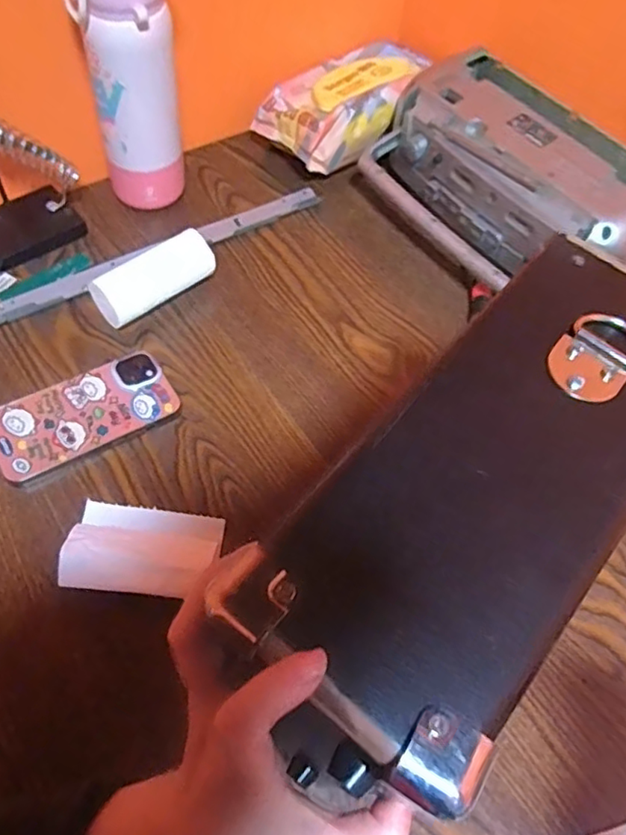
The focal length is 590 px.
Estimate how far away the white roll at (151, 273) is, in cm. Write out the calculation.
Edge pixels: (98, 310), (210, 247)
True size ≈ 11.1 cm
Size in the image = √((210 - 98)² + (310 - 247)²) = 129 px
Distance from the camera = focal length · true size / size in the image = 590 · 11.1 / 129 = 50.8 cm
